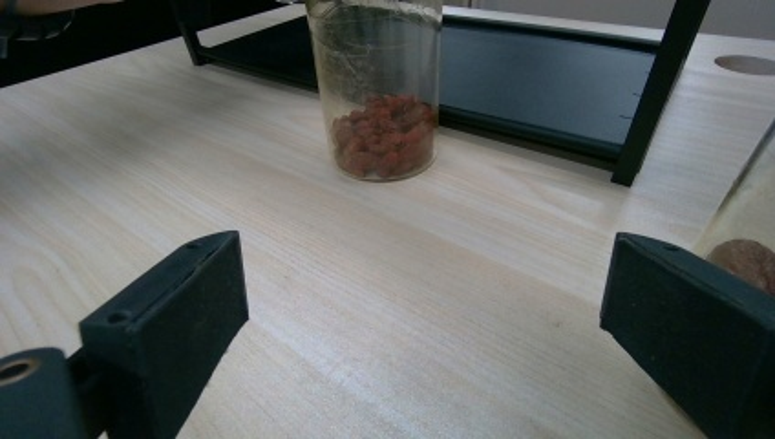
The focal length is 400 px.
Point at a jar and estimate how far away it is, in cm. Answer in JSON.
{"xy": [375, 35], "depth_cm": 18.0}
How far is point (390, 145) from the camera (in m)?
0.211
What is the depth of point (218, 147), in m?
0.263
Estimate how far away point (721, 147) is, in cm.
23.5
